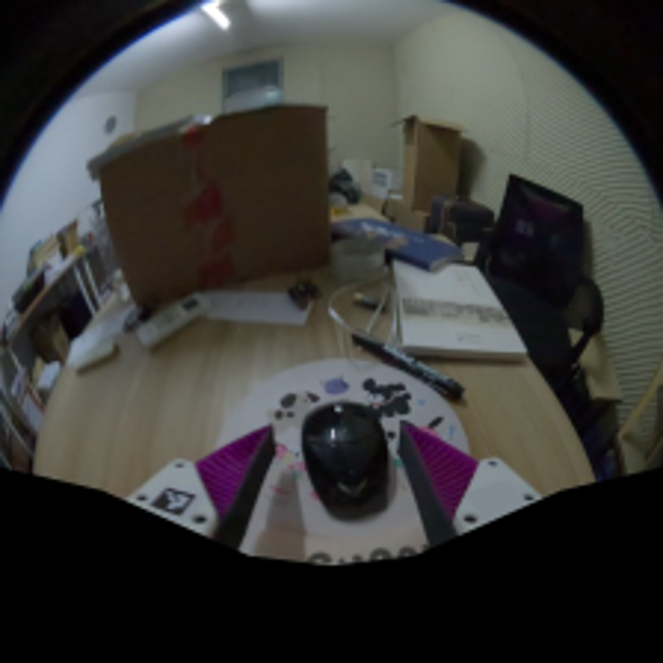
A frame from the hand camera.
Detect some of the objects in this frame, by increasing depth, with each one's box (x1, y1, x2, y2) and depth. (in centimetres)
round mouse pad: [219, 358, 468, 562], 15.8 cm
black computer mouse: [302, 403, 391, 518], 15.9 cm
black marker pen: [352, 334, 465, 400], 24.8 cm
white remote control: [136, 293, 207, 349], 33.2 cm
large cardboard box: [89, 107, 332, 305], 34.8 cm
white paper sheet: [204, 290, 311, 326], 40.9 cm
clear plastic container: [332, 237, 385, 284], 41.4 cm
blue book: [332, 219, 462, 272], 50.2 cm
large cardboard box: [397, 115, 462, 213], 149.0 cm
white box: [373, 169, 403, 198], 282.1 cm

